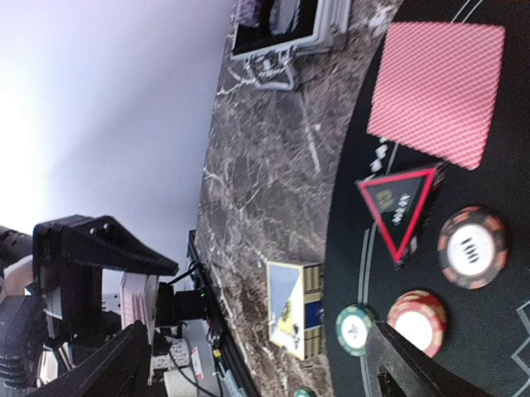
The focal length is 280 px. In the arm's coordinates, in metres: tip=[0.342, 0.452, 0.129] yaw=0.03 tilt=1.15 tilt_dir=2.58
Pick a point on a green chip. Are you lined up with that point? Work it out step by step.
Green chip: pixel (354, 322)
Going straight down, the gripper lands at: (419, 292)
Offset right in the picture ≈ -0.055 m
Offset up in the picture ≈ -0.031 m
Picture right, in the arm's axes = (cos(yaw), sin(yaw)) = (cos(0.03), sin(0.03)) = (1.000, 0.030)
Picture up, in the arm's axes = (-sin(yaw), cos(yaw)) = (-0.030, 1.000)
Move = offset right × picture right + offset up × picture up = -0.055 × (1.000, 0.030) + (-0.031) × (-0.030, 1.000) = (-0.054, -0.033) m
Goal = tip + move = (0.342, 0.452) + (-0.054, -0.033) = (0.288, 0.419) m
Distance to move = √((-0.054)² + (-0.033)²) = 0.063 m
Lined up (within 0.02 m)? 0.063 ≥ 0.02, so no
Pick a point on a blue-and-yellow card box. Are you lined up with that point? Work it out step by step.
Blue-and-yellow card box: pixel (293, 281)
Going straight down, the gripper lands at: (419, 292)
Offset right in the picture ≈ -0.121 m
Offset up in the picture ≈ -0.009 m (measured parallel to the ground, though from here the point appears above the landing spot)
Picture right, in the arm's axes = (cos(yaw), sin(yaw)) = (cos(0.03), sin(0.03)) = (1.000, 0.030)
Picture up, in the arm's axes = (-sin(yaw), cos(yaw)) = (-0.030, 1.000)
Move = offset right × picture right + offset up × picture up = -0.121 × (1.000, 0.030) + (-0.009) × (-0.030, 1.000) = (-0.121, -0.013) m
Goal = tip + move = (0.342, 0.452) + (-0.121, -0.013) = (0.221, 0.439) m
Distance to move = √((-0.121)² + (-0.013)²) = 0.122 m
Lined up (within 0.02 m)? 0.122 ≥ 0.02, so no
